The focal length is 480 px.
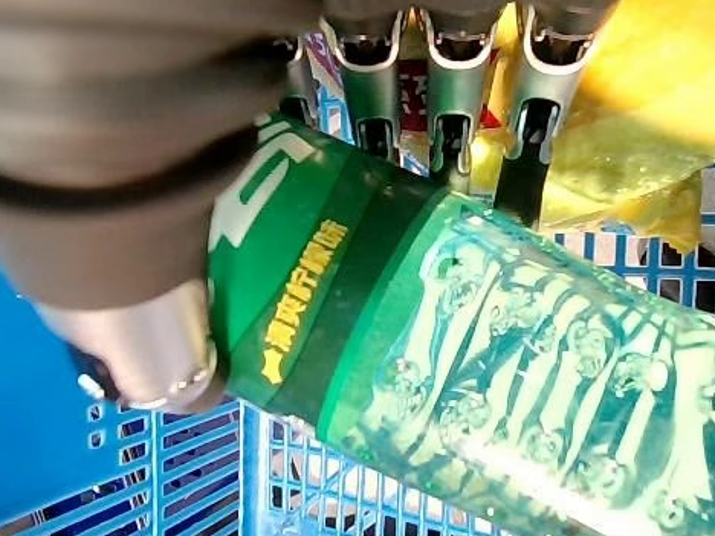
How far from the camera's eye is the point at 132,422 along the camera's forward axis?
0.244 metres

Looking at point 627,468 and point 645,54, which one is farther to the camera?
point 645,54

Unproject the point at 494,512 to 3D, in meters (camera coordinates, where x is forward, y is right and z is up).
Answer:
(0.089, 0.026, -0.046)

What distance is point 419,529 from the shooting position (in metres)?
0.291

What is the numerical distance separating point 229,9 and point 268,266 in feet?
0.173

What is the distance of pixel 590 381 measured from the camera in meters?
0.083

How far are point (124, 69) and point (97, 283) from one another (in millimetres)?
30

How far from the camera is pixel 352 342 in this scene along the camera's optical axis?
0.089 meters

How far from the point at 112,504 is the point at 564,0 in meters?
0.277

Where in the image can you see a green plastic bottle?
(518, 345)

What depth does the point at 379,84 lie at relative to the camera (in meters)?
0.113

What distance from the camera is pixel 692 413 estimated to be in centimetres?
8.0

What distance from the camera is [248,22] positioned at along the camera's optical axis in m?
0.047

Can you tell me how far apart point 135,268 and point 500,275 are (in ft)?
0.198

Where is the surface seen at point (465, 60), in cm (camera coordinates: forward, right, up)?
(10.0, 2.2, 4.3)

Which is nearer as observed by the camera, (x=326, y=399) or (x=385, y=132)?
(x=326, y=399)

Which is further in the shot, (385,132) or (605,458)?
(385,132)

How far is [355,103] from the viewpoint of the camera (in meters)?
0.120
